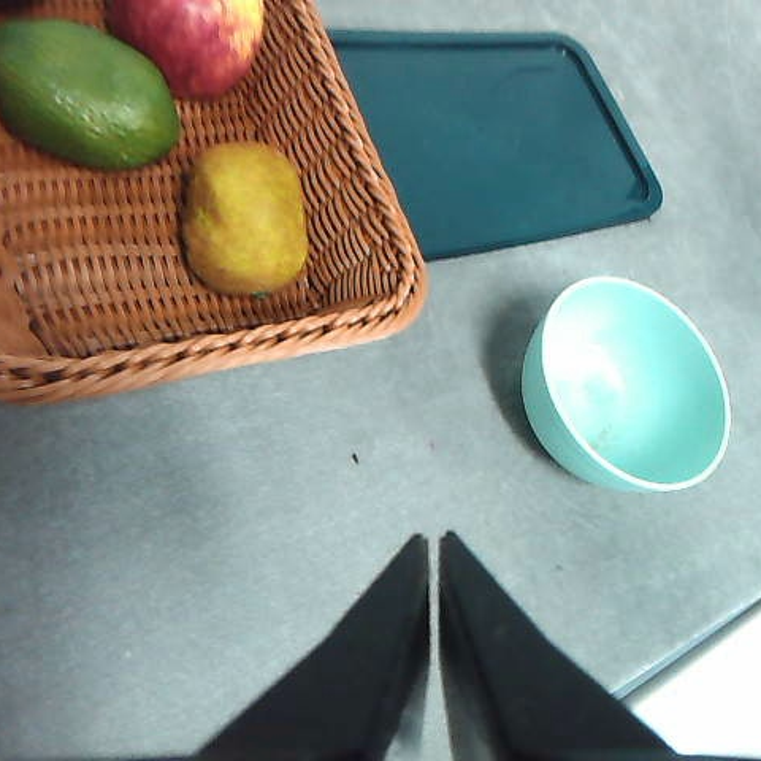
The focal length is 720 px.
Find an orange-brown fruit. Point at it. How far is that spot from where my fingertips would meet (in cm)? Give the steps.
Where the fingertips would meet: pixel (441, 554), depth ≈ 12.3 cm
Orange-brown fruit: pixel (244, 216), depth ≈ 31.3 cm
Ahead = object depth - fingertip depth = 31.3 - 12.3 = 19.0 cm
Right of the fingertips ≈ -8.4 cm
Down from the fingertips ≈ -10.1 cm
Distance = √(ahead² + right² + down²) = √(19.0² + (-8.4)² + (-10.1)²) = 23.1 cm
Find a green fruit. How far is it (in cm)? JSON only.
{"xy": [80, 94], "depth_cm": 30.0}
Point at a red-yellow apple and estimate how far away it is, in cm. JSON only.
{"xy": [189, 35], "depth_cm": 32.9}
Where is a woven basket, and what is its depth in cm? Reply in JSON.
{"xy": [11, 270], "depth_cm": 30.3}
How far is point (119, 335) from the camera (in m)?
0.32
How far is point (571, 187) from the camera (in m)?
0.49
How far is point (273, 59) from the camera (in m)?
0.38
